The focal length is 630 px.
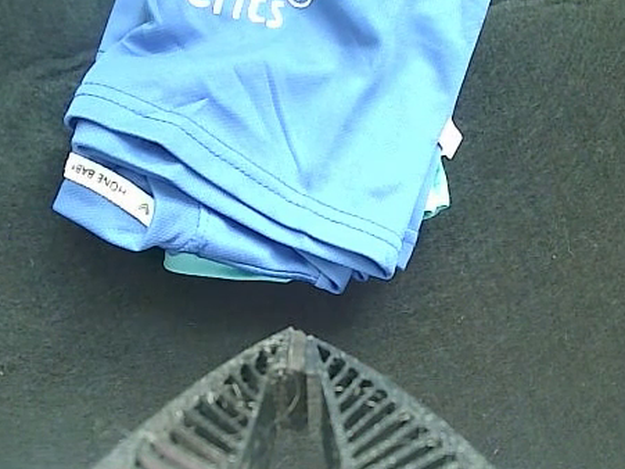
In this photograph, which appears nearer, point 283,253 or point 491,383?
point 283,253

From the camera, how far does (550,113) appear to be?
36.8 centimetres

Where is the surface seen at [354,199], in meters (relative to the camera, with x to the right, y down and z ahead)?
(0.019, -0.016, 0.285)

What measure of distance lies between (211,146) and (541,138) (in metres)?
0.204

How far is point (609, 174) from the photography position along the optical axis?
0.377 meters

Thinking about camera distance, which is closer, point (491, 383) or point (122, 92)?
point (122, 92)

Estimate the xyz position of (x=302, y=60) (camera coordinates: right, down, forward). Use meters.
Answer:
(-0.004, -0.077, 0.283)

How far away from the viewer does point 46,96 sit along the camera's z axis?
29.1 centimetres

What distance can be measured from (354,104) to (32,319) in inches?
6.85

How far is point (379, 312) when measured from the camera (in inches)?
13.10

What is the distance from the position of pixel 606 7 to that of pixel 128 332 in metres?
0.331

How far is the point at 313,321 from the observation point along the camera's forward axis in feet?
1.051

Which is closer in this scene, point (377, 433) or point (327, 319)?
point (377, 433)

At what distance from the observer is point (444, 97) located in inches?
11.73

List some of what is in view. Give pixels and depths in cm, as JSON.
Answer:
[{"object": "teal shirt", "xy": [209, 267], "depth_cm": 28.7}, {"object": "blue shirt", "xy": [302, 82], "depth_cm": 28.2}]

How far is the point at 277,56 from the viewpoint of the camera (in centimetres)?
28.0

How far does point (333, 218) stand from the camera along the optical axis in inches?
11.03

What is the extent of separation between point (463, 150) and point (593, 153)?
0.283ft
